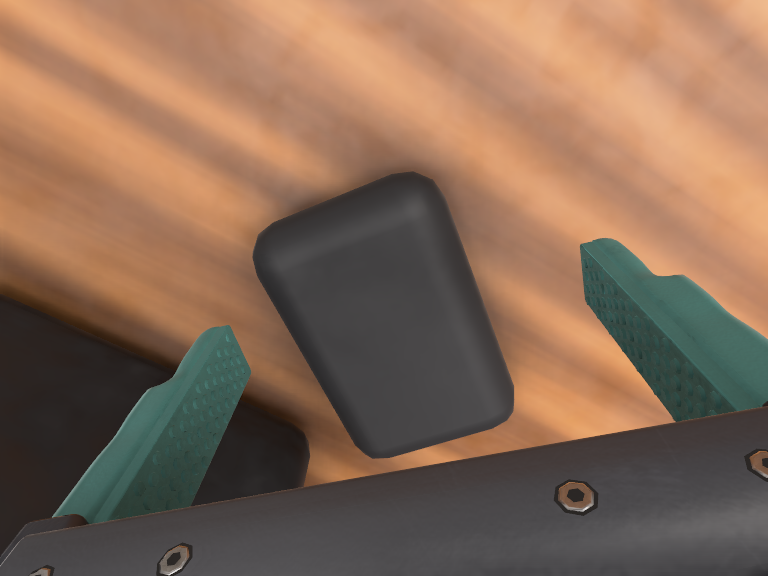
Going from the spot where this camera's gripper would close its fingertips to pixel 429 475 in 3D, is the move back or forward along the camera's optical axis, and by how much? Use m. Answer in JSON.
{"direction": "back", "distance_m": 0.090}

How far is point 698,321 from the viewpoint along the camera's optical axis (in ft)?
0.310

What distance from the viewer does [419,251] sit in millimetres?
193

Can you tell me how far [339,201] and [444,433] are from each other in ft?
0.406

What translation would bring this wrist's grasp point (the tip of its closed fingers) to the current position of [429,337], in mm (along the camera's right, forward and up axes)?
(14, 59, -14)

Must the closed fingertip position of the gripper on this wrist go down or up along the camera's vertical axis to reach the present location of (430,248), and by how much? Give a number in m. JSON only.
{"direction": "up", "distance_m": 0.024}

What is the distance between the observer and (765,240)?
22.4 cm

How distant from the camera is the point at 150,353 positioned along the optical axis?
26.1 cm

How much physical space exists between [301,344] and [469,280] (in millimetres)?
81

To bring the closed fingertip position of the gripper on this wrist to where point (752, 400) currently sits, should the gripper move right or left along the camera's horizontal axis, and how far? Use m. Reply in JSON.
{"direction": "right", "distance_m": 0.052}

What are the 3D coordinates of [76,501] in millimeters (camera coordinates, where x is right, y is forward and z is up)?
(-62, 96, -43)

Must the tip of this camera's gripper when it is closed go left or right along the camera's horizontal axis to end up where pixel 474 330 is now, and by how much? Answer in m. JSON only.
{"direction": "right", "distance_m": 0.034}

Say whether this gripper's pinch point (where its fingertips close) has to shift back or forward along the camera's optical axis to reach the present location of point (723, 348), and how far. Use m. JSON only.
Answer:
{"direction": "back", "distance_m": 0.066}

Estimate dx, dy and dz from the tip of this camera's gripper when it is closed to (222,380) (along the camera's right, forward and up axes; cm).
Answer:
(-5.4, -1.0, -2.0)

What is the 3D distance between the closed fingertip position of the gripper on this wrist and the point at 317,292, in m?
0.061

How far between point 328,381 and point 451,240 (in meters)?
0.088

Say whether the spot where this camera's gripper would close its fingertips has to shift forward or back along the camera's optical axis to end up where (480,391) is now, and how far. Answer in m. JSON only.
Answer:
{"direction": "forward", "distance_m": 0.072}

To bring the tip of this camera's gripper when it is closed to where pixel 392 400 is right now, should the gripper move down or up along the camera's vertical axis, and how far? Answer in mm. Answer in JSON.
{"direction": "down", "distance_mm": 46}

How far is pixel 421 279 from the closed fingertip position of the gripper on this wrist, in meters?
0.049

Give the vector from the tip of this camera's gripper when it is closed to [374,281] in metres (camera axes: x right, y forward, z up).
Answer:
(-0.010, 0.047, 0.011)
